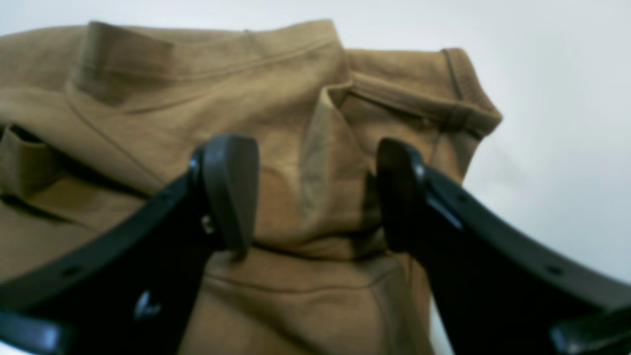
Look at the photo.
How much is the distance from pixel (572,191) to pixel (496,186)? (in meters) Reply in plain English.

Measured point to point, pixel (572,191) and pixel (496,186) are 0.035 meters apart.

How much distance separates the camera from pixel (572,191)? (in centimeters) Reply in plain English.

The estimated depth of pixel (572,191) from the camera is 12.9 centimeters.

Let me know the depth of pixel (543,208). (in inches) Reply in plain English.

The camera sees pixel (543,208) at a depth of 5.1 inches.

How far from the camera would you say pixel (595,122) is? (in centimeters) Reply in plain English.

In this image, the depth of pixel (595,122) is roughly 13.5 centimeters.

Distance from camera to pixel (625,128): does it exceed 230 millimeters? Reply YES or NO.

NO

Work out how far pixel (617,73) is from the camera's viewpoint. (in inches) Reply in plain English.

The distance from the camera to pixel (617,73) is 5.5 inches.

